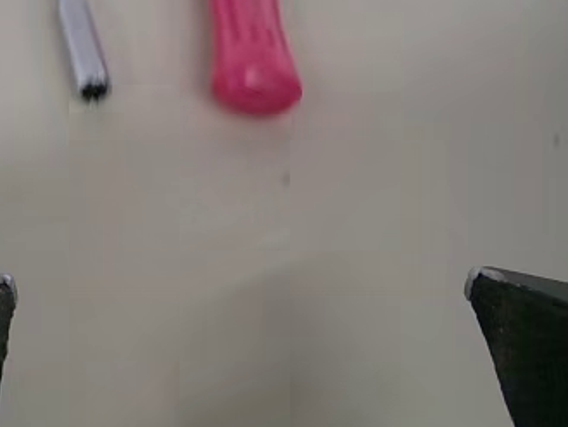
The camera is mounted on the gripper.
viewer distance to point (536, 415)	9.2cm.
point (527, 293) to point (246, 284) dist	6.8cm.
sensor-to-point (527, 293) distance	9.3cm.
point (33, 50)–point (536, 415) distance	14.2cm.
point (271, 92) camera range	17.0cm.
